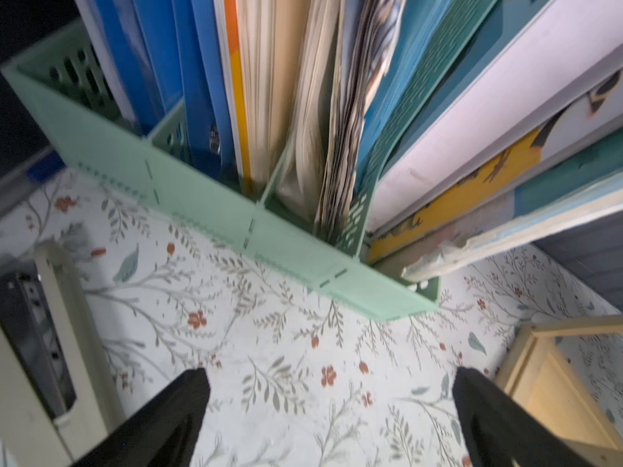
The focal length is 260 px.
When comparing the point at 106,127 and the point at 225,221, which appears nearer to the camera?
the point at 106,127

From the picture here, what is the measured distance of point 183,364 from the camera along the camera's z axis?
214 mm

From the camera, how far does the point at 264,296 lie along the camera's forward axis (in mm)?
254

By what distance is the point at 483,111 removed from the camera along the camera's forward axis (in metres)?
0.153

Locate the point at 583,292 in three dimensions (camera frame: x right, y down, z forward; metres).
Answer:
(0.481, 0.098, 0.434)

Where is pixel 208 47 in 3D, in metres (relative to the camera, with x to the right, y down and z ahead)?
(-0.058, -0.100, 0.154)

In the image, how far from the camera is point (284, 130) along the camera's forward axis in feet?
0.647

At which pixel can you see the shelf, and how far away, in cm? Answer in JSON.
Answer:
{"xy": [541, 388], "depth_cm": 29.4}

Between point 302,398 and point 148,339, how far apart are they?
0.443ft

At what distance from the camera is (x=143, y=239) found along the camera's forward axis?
0.237 m

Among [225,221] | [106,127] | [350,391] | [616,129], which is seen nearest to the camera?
[616,129]

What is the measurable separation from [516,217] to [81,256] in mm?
308

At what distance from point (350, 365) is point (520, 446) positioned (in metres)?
0.210

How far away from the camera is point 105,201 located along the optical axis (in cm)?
23.8

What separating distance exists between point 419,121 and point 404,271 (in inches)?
4.47

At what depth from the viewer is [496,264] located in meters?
0.378

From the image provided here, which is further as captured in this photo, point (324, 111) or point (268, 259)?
point (268, 259)

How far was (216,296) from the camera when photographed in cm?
24.0
